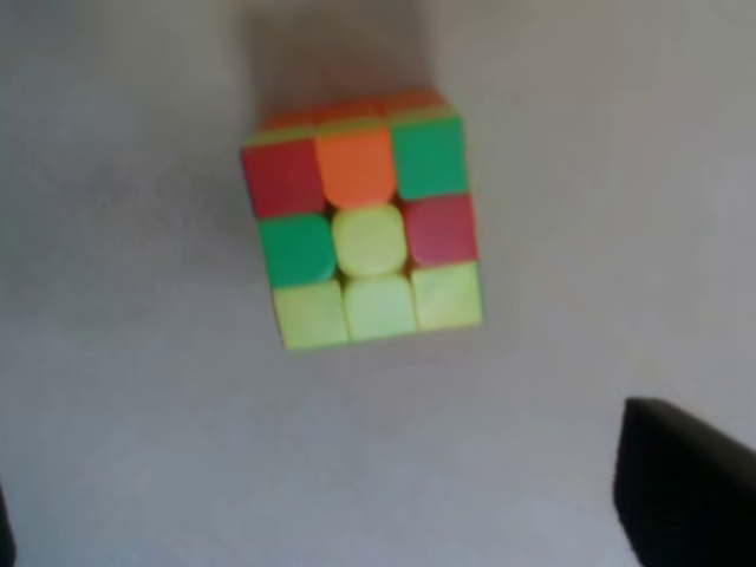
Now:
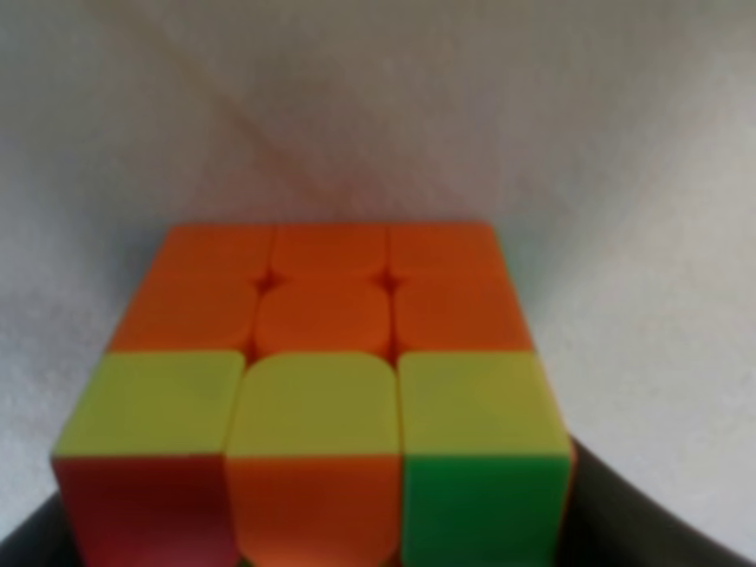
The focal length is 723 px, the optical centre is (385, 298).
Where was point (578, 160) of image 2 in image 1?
[476, 47]
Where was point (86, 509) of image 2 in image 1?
[250, 190]
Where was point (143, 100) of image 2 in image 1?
[246, 40]
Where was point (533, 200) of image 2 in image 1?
[457, 73]
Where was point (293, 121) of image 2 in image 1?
[323, 42]
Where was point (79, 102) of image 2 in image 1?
[214, 44]
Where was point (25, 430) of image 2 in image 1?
[182, 261]
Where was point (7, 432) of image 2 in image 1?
[172, 264]
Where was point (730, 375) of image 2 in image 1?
[597, 177]
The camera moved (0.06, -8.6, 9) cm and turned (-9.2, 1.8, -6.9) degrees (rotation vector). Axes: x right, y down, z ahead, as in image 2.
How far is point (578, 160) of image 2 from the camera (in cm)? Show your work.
Same point in image 1: (476, 47)
Lens distortion: small
Without the rotation = (476, 47) rotated by (9.2, -1.8, 6.9) degrees = (497, -78)
Disparity in y = -78 - 160 = -238 px
Pixels from centre = -78 - 298 = -376 px
Depth = (focal length * move down - pixels from centre * move ahead) / disparity = (723 * (-8.6) - (-376) * 9) / (-238) = (-6217.8 - (-3384)) / (-238) = -2833.8 / (-238) = 11.9 cm
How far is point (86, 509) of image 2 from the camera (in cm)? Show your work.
Same point in image 1: (250, 190)
Lens distortion: small
Without the rotation = (250, 190) rotated by (9.2, -1.8, 6.9) degrees = (242, 49)
Disparity in y = 49 - 509 = -460 px
Pixels from centre = 49 - 298 = -249 px
Depth = (focal length * move down - pixels from centre * move ahead) / disparity = (723 * (-8.6) - (-249) * 9) / (-460) = (-6217.8 - (-2241)) / (-460) = -3976.8 / (-460) = 8.6 cm
